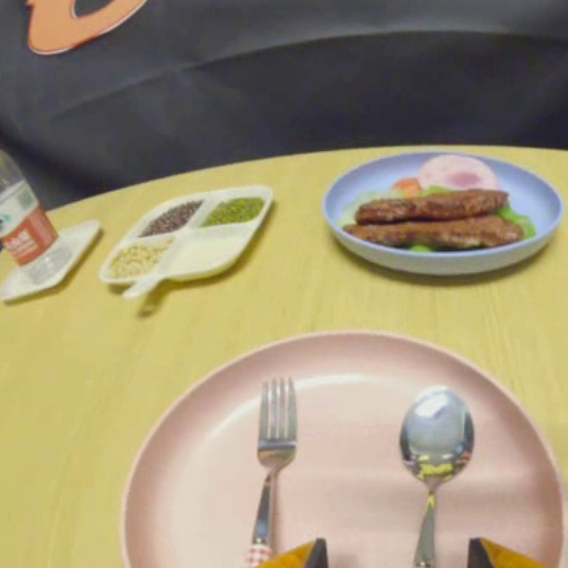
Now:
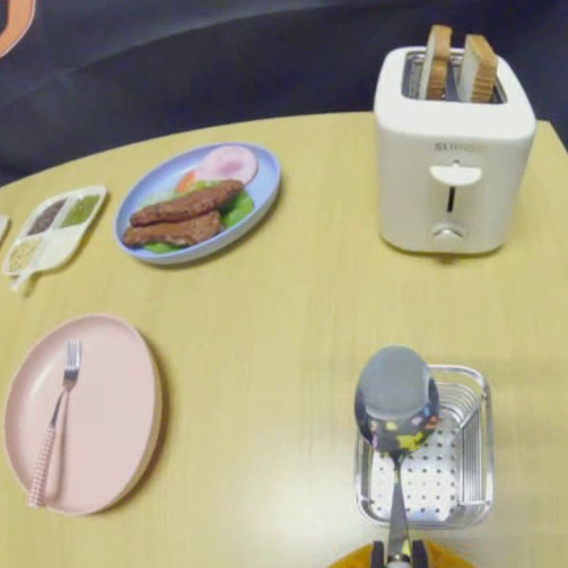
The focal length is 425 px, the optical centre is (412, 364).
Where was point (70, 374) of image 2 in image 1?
[273, 441]
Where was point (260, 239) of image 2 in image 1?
[556, 258]
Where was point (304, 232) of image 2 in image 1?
out of view
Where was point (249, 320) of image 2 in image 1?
out of view
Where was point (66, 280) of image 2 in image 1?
[226, 294]
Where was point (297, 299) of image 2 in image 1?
out of view
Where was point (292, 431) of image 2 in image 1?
out of view
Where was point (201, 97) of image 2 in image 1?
[363, 116]
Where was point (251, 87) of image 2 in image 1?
[426, 111]
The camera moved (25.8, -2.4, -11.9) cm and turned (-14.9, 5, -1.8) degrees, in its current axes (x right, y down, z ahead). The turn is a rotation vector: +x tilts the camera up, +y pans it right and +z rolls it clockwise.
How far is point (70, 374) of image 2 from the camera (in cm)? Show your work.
In image 1: (273, 441)
Lens distortion: too large to triangulate
Estimated depth ~ 32.7 cm
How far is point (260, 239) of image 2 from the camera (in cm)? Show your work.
In image 1: (556, 258)
Lens distortion: too large to triangulate
Estimated depth ~ 41.8 cm
